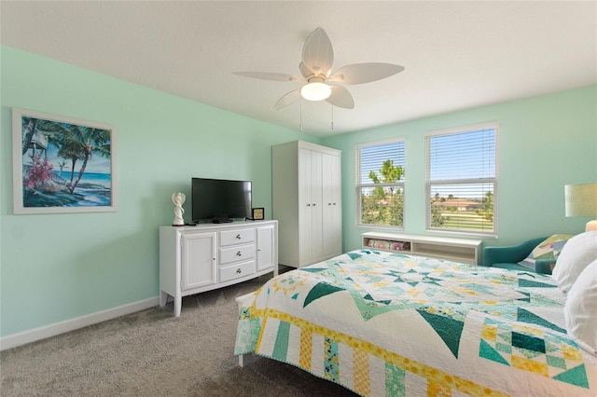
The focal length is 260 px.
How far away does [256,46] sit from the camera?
207 cm

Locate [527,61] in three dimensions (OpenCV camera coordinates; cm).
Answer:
(202, -122, 230)

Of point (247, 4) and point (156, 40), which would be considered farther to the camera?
point (156, 40)

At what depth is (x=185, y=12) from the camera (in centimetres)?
172

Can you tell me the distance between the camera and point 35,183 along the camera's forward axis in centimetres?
221

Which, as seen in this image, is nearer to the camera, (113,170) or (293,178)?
(113,170)

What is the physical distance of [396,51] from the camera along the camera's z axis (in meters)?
2.16

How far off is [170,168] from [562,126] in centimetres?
457

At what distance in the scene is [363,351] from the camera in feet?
4.35

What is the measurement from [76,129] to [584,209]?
180 inches

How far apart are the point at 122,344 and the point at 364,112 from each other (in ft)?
12.2

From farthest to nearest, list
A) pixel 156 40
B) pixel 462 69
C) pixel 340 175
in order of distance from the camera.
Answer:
pixel 340 175
pixel 462 69
pixel 156 40

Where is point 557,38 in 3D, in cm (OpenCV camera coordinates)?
(196, -121, 197)

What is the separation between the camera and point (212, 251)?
2.91m

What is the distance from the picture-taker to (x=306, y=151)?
13.6ft

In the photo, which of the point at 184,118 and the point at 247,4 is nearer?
the point at 247,4

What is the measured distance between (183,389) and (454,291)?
182 cm

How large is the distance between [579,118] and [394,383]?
3.62 metres

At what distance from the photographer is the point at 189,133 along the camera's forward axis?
3.24m

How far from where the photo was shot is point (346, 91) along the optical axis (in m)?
2.04

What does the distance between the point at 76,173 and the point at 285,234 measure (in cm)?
269

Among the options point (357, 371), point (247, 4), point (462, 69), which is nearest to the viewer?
point (357, 371)

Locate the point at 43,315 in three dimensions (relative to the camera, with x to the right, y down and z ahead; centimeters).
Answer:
(-221, 101, 225)
